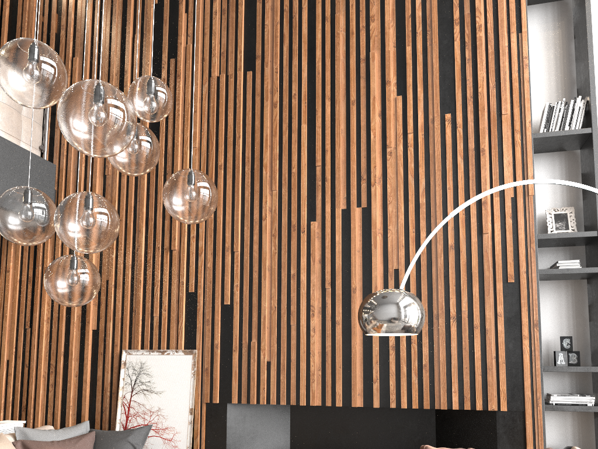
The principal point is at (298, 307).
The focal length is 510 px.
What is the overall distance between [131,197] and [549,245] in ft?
12.1

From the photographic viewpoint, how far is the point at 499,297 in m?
3.84

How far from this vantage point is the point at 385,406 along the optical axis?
3.99 metres

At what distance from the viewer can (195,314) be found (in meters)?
4.48

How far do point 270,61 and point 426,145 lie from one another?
1606 millimetres

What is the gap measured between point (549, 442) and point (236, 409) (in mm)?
2575

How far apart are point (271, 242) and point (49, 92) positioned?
2718mm

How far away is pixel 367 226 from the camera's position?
4173 mm

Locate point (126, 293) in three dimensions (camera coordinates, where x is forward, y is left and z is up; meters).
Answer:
(4.64, 1.57, 0.13)

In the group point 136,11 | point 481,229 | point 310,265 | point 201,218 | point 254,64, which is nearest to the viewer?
point 201,218

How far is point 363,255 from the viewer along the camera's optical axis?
4.16m

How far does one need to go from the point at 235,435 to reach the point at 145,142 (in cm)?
278

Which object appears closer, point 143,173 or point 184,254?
point 143,173

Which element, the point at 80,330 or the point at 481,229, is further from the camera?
the point at 80,330

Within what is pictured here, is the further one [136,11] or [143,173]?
[136,11]

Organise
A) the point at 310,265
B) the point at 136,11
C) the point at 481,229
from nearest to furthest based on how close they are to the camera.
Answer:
the point at 481,229 < the point at 310,265 < the point at 136,11

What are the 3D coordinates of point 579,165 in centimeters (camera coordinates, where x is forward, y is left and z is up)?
(427, -234, 119)

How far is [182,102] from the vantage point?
471 cm

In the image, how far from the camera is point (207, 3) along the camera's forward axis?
4.74 metres

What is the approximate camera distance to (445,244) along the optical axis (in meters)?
4.00

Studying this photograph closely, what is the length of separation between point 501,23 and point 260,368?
3.36 meters

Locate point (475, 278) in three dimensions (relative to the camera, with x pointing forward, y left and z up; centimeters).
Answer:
(391, -135, 22)

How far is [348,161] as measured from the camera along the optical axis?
4.27 meters
